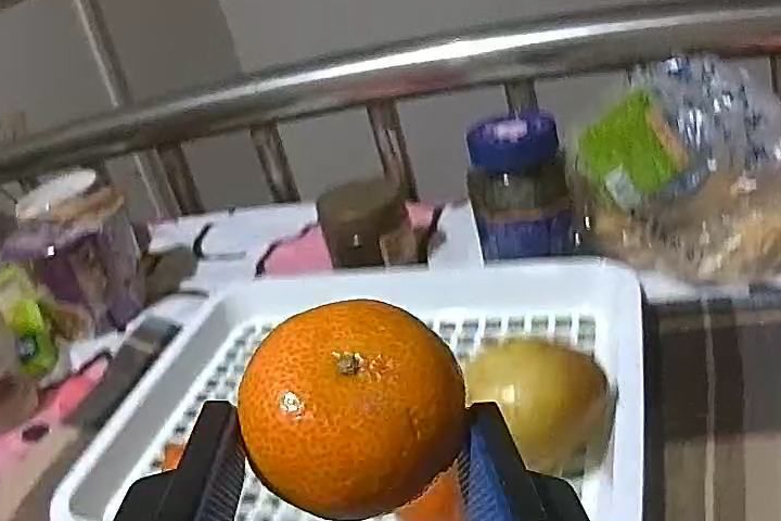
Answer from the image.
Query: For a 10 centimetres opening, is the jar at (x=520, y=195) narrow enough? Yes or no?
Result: yes
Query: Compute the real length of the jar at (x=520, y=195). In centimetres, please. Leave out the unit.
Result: 10
